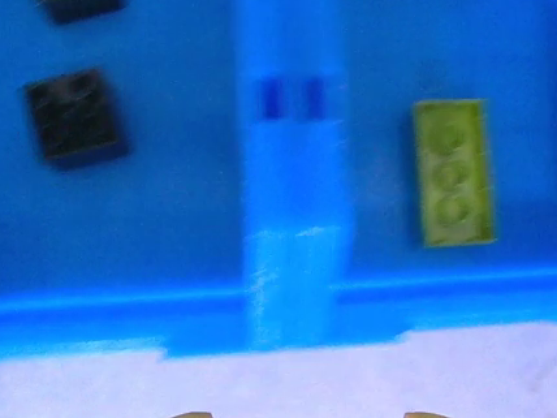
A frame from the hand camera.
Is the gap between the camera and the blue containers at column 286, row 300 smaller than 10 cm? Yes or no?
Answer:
no
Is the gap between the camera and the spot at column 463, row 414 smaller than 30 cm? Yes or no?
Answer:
yes
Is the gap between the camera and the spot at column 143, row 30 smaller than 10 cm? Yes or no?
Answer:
no
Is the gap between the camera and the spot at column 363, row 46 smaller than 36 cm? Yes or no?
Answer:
yes
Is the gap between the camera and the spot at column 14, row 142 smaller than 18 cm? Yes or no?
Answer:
no
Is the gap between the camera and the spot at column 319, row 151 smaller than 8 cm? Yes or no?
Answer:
no
